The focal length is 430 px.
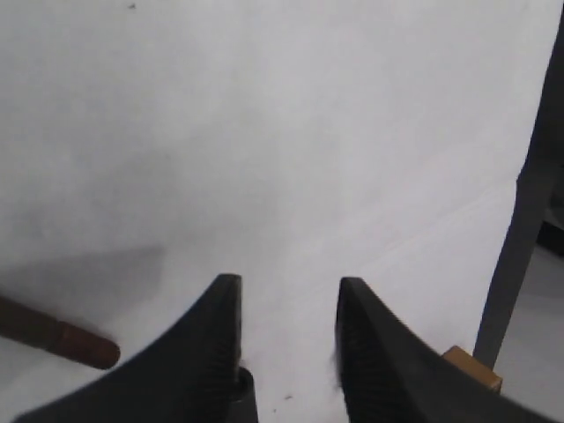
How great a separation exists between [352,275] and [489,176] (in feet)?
0.382

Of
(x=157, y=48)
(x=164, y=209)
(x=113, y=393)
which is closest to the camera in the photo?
(x=113, y=393)

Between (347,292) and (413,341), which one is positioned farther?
(347,292)

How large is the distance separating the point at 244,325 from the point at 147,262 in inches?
2.52

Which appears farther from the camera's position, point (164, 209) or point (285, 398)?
point (285, 398)

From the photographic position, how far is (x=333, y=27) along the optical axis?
0.159 m

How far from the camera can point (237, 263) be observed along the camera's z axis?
17.8 centimetres

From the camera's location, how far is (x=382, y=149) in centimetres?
20.3

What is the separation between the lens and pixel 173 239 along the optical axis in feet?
0.508

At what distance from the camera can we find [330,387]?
265mm

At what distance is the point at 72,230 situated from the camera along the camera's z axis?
13.2cm

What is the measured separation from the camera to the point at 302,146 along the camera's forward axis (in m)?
0.173

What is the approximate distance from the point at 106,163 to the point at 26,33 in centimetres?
3.9

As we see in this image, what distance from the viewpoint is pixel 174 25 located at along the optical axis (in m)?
0.125

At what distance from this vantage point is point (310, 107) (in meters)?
0.167

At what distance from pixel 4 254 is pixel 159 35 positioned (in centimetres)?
7.5

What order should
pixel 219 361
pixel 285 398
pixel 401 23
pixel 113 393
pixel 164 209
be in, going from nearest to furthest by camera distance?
pixel 113 393, pixel 219 361, pixel 164 209, pixel 401 23, pixel 285 398

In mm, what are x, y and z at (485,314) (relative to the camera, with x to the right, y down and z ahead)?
(169, 102, 367)

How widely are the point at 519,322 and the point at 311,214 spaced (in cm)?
110.6

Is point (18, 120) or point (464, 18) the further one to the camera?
point (464, 18)

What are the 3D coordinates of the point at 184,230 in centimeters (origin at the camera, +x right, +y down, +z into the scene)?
(-3.5, 1.4, 15.6)

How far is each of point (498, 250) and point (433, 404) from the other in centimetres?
30.1

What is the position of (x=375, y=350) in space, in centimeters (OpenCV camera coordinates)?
(1.8, 3.1, 8.5)
